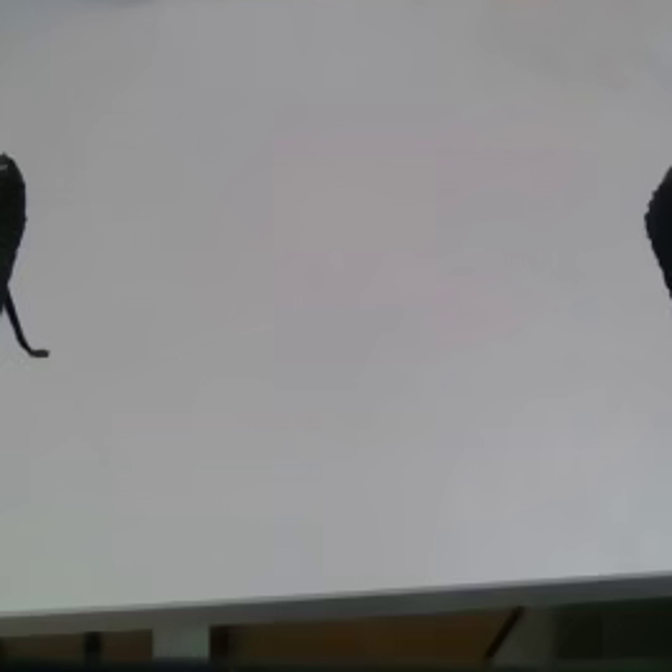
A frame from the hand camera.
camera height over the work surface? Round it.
10 inches
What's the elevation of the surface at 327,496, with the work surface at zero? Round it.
0 inches
